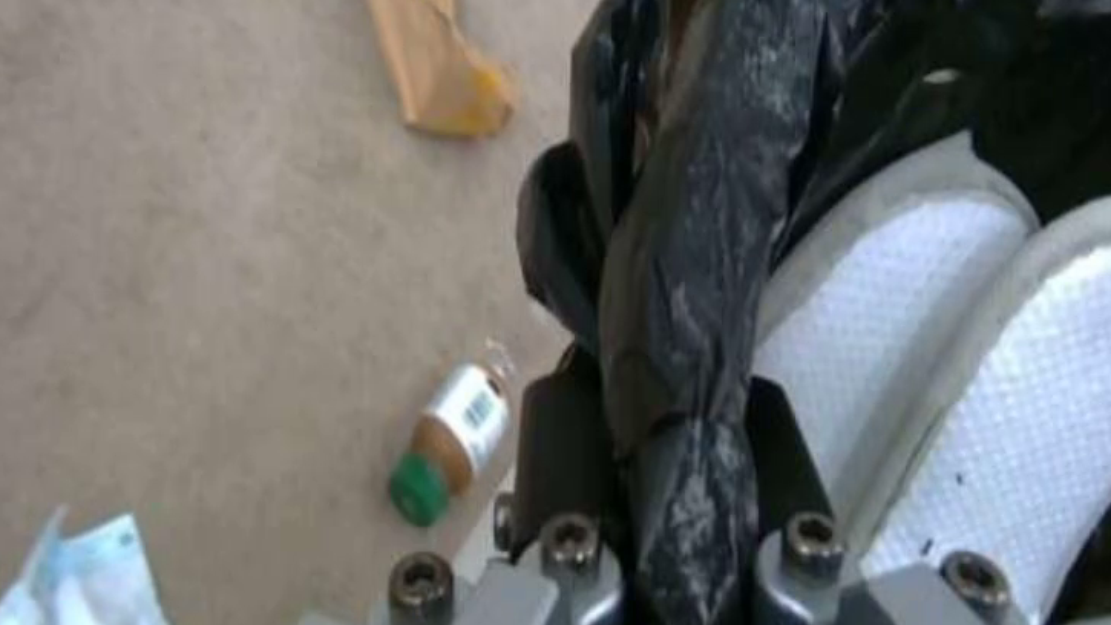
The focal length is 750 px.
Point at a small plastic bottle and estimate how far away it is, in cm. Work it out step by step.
Pixel: (465, 418)
Edge pixels: (407, 518), (505, 350)
Apparent size = sqrt((505 - 407)**2 + (518 - 350)**2) = 194 px
Physical size ~ 14.7 cm
Distance = focal length * physical size / apparent size = 750 * 14.7 / 194 = 56.8 cm
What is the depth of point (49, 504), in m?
0.418
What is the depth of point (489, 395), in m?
0.549
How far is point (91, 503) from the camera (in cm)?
43.1
